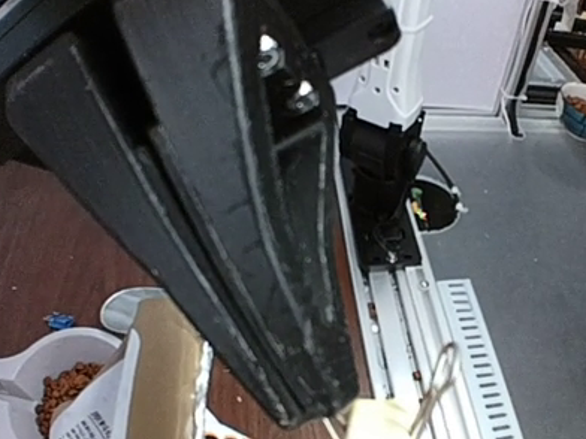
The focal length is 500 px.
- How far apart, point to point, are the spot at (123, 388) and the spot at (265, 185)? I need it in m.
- Close to 0.126m.
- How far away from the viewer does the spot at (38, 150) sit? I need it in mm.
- 79mm from the camera.
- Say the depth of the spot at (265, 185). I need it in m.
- Maybe 0.074m.
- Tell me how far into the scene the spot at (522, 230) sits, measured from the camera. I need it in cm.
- It's 57.5cm away.
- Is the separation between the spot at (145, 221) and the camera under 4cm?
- No.
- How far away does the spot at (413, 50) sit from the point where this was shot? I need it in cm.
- It's 41.1cm away.
